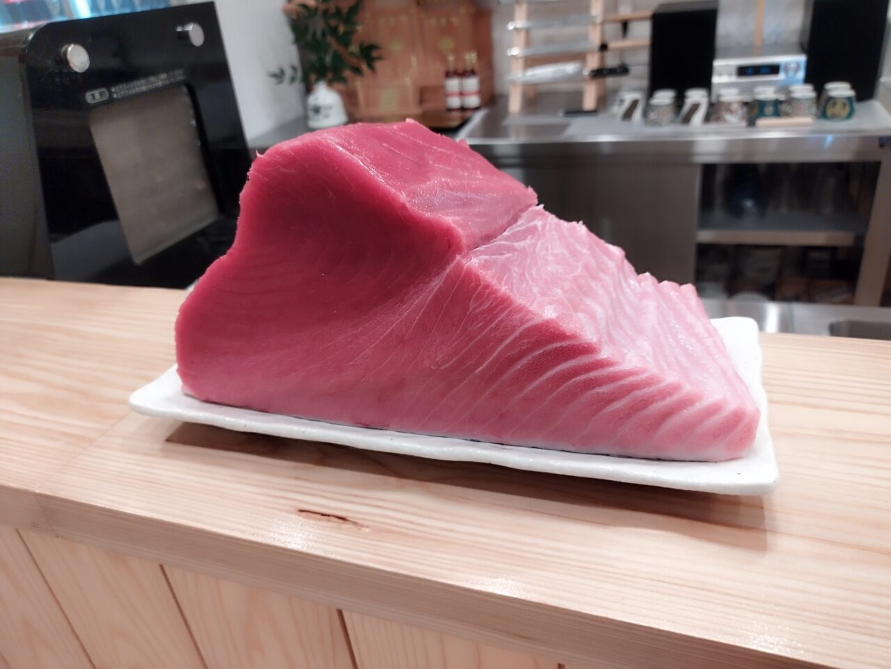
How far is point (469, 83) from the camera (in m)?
2.139
